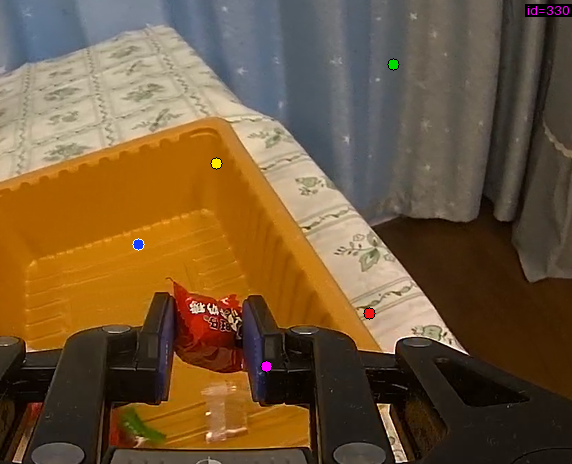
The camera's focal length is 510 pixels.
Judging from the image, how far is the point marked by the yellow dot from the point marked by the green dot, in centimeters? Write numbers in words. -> ninety-one centimetres
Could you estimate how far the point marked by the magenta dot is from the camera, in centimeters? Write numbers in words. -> ten centimetres
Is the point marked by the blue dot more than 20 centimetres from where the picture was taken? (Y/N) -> Y
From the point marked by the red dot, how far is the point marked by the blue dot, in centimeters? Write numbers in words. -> eighteen centimetres
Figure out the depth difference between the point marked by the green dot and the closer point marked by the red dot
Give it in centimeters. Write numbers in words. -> eighty-five centimetres
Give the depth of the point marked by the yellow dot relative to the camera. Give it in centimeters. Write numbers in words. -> thirty-eight centimetres
